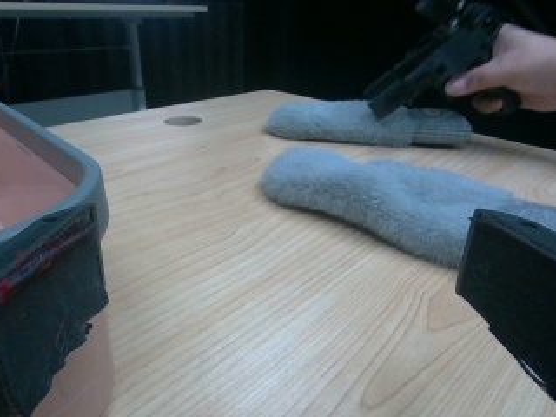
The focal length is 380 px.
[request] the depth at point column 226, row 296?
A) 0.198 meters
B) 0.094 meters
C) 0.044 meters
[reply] A) 0.198 meters
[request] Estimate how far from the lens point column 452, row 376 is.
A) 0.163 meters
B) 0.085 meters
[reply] A) 0.163 meters
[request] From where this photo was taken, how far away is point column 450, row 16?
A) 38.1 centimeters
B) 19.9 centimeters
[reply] A) 38.1 centimeters
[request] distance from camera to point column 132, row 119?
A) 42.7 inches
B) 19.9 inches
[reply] B) 19.9 inches
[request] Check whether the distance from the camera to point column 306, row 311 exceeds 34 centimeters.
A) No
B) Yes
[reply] A) No
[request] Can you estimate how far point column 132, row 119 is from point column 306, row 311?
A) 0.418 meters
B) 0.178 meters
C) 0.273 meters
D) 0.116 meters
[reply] A) 0.418 meters
